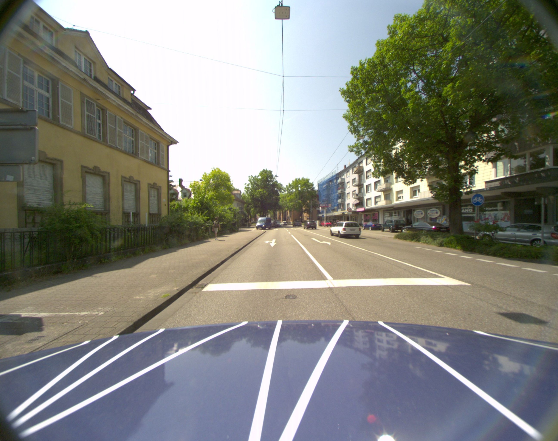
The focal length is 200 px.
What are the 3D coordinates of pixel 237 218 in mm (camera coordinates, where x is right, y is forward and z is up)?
(-6508, 29670, 712)

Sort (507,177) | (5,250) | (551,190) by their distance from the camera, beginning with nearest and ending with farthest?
(5,250)
(551,190)
(507,177)

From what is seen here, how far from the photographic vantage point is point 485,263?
806 cm

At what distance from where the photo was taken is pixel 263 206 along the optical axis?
54.7 meters

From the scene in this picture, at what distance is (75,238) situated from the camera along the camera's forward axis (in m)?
6.15

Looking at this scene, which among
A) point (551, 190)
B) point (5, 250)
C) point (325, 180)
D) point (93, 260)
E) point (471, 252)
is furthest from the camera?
point (325, 180)

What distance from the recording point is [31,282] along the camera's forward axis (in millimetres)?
4919

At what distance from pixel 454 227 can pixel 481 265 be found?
174 inches

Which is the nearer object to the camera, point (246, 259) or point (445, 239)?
point (246, 259)

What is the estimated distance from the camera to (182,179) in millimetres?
50469

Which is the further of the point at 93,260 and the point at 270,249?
the point at 270,249

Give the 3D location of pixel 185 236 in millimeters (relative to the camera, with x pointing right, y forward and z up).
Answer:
(-6617, 13768, -963)

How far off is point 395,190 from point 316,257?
27404 mm

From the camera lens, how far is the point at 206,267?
23.0 feet

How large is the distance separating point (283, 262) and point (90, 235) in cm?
683

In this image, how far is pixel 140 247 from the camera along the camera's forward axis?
9346 millimetres

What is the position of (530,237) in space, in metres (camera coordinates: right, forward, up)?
(13.62, 10.65, -0.79)

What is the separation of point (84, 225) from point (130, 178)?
8313 millimetres

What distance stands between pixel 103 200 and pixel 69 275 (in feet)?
24.3

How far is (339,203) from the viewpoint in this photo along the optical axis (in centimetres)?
5545

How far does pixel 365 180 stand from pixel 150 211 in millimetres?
39404

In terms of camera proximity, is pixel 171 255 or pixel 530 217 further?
pixel 530 217

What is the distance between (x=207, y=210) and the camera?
20.1 meters
